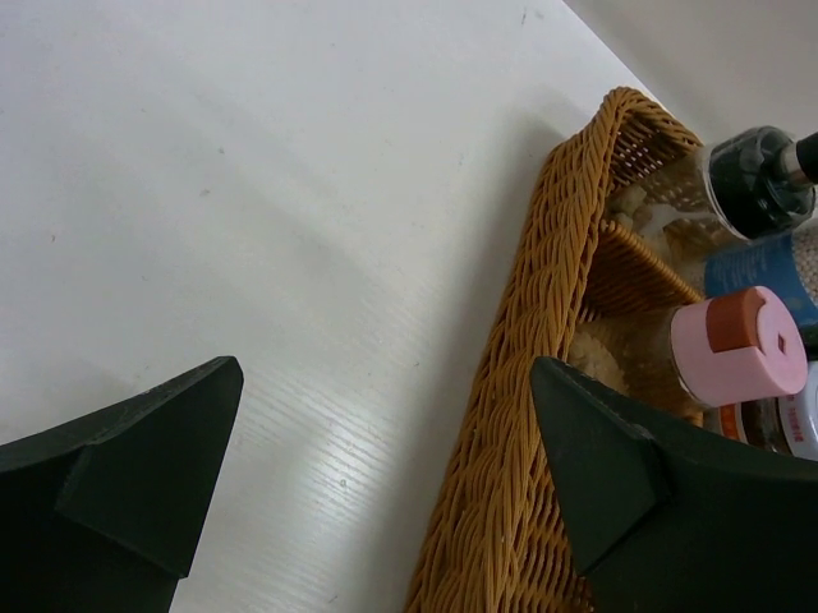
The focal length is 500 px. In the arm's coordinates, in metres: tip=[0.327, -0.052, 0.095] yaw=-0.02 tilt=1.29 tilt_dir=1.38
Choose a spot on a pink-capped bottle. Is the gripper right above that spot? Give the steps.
Pink-capped bottle: pixel (735, 348)
Spot straight below the gripper: (292, 411)
Error right in the image ~ 0.143 m
Error up in the image ~ 0.020 m
Image right, in the arm's axes = (cos(yaw), sin(yaw)) = (cos(-0.02), sin(-0.02)) = (1.000, -0.020)
Image up, in the arm's axes = (-sin(yaw), cos(yaw)) = (0.020, 1.000)
Move = error right * image right + error up * image up = 0.143 * (1.000, -0.020) + 0.020 * (0.020, 1.000) = (0.143, 0.017) m
Goal = tip + move = (0.327, -0.052) + (0.143, 0.017) = (0.470, -0.035) m
Length of the move = sqrt(0.143**2 + 0.017**2) = 0.144 m
Lined up (within 0.02 m)? 0.144 >= 0.02, so no
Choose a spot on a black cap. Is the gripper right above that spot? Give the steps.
Black cap: pixel (757, 179)
Spot straight below the gripper: (292, 411)
Error right in the image ~ 0.192 m
Error up in the image ~ 0.114 m
Image right, in the arm's axes = (cos(yaw), sin(yaw)) = (cos(-0.02), sin(-0.02)) = (1.000, -0.020)
Image up, in the arm's axes = (-sin(yaw), cos(yaw)) = (0.020, 1.000)
Move = error right * image right + error up * image up = 0.192 * (1.000, -0.020) + 0.114 * (0.020, 1.000) = (0.194, 0.110) m
Goal = tip + move = (0.327, -0.052) + (0.194, 0.110) = (0.521, 0.058) m
Length of the move = sqrt(0.194**2 + 0.110**2) = 0.223 m
Lined up (within 0.02 m)? 0.223 >= 0.02, so no
